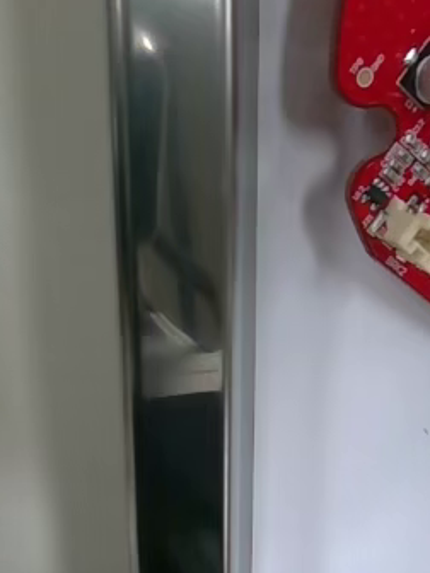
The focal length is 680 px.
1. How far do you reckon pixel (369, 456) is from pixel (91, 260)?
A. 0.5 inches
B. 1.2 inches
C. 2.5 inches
C
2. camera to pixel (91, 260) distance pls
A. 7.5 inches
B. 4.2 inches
B
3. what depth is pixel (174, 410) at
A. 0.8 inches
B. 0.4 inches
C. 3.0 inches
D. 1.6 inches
C
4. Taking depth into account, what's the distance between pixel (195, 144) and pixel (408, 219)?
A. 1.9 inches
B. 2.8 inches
A
